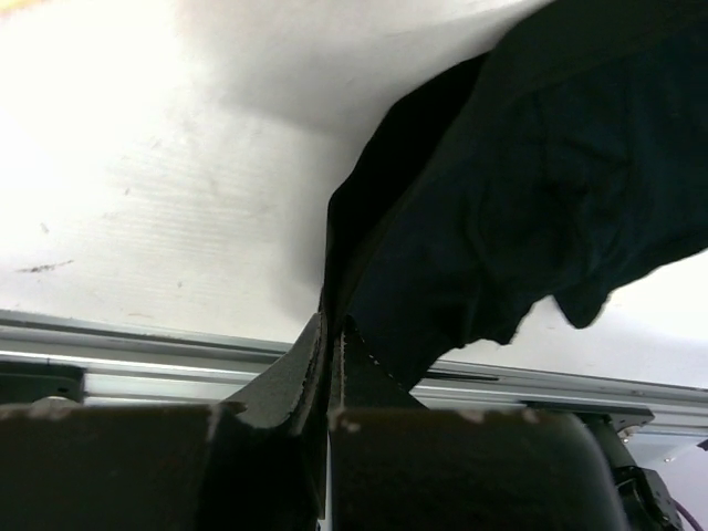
[INFO] larger camera distance point <273, 181> or point <617, 479>: point <617, 479>
[INFO] point <687, 406>/point <316, 144> farther from lens: point <687, 406>
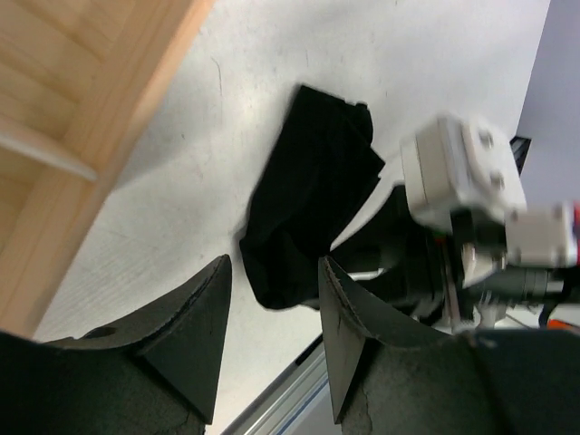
[INFO] larger camera distance point <246, 183> or point <109, 20>: point <246, 183>
[INFO] point <144, 124>/point <425, 36> farther from lens: point <425, 36>
